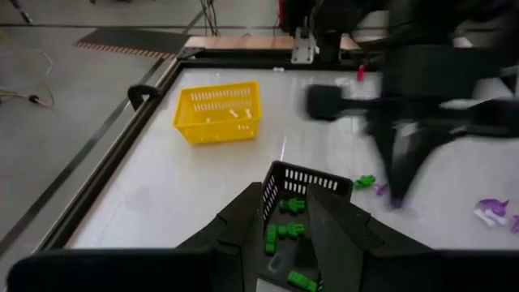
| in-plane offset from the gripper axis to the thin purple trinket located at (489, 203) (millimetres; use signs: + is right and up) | 303, -139 |
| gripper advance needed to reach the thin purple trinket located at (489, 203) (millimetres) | 215 |
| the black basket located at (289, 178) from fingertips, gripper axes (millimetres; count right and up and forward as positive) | 28, -114, 246 |
